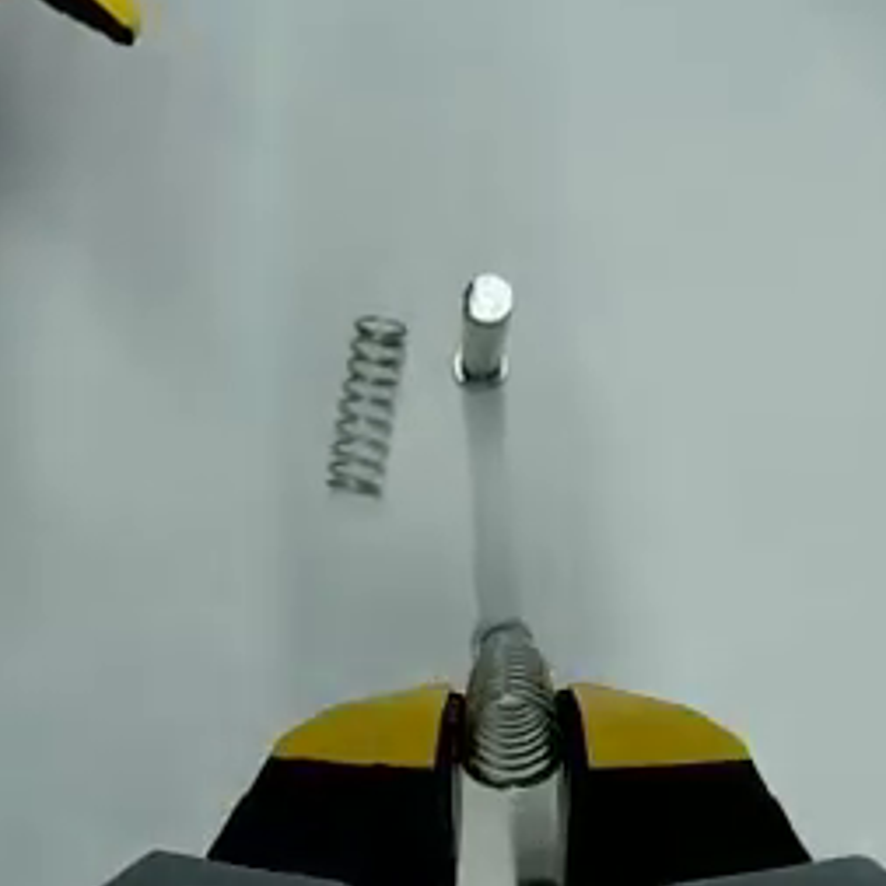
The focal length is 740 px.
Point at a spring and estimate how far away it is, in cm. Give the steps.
Location: (379, 337)
Edges: (353, 491), (382, 318)
Span in the image = √((382 - 353)² + (491 - 318)²) = 175 px
Actual span ≈ 5.3 cm
Distance = focal length · actual span / span in the image = 740 · 5.3 / 175 = 22.4 cm
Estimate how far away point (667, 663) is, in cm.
20.0
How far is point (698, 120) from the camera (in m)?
0.26
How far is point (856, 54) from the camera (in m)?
0.27
